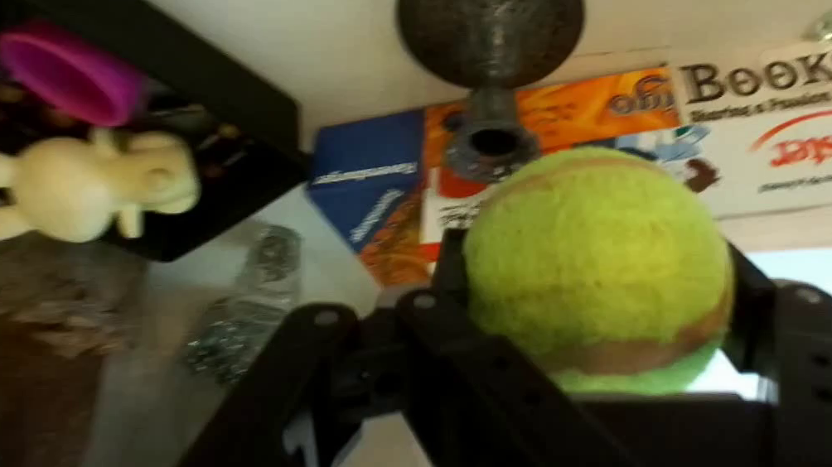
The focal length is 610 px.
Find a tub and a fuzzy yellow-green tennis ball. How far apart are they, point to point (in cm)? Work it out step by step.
Tub: pixel (176, 58), depth ~ 29.0 cm
Fuzzy yellow-green tennis ball: pixel (599, 260), depth ~ 12.7 cm
Gap in the image plane ~ 18.3 cm
Depth gap = 29.0 - 12.7 = 16.3 cm
Distance = sqrt(gap in the image plane**2 + depth gap**2) = sqrt(18.3**2 + 16.3**2) = 24.5 cm
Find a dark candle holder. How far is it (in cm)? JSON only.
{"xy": [494, 27], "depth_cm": 28.2}
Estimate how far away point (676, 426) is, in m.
0.090
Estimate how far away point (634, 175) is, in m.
0.140
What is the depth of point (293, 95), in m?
0.354
